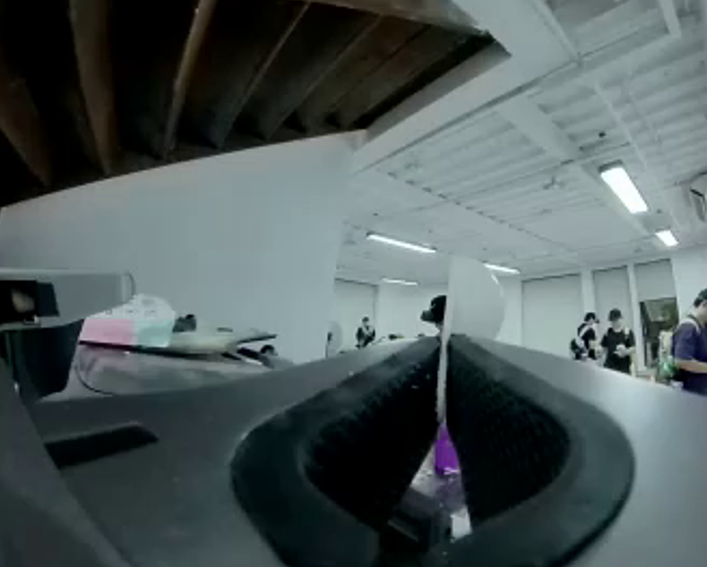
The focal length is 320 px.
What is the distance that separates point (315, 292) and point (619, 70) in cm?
233.1

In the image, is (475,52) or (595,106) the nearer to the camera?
(475,52)

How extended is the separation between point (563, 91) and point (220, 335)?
7.102ft

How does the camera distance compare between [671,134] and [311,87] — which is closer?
[311,87]

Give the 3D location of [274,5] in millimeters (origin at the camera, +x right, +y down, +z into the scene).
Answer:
(-269, -726, 696)

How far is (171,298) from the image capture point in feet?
5.44

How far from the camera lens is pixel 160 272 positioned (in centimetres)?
162.6

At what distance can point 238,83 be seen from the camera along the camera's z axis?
1.07 meters

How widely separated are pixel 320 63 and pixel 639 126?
7.616 feet

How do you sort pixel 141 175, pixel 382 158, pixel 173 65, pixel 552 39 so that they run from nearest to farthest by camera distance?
pixel 173 65 → pixel 552 39 → pixel 141 175 → pixel 382 158

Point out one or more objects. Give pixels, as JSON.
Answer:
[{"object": "spoon", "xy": [445, 365]}]

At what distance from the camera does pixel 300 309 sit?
207.3 cm

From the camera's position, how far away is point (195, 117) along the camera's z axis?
4.534ft

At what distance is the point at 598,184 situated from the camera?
7.361ft

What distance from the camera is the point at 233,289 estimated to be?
183.7 centimetres

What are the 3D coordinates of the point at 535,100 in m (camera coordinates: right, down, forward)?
(1.159, -1.153, 1.635)

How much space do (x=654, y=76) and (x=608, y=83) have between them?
30.5 cm

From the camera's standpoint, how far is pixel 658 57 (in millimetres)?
967
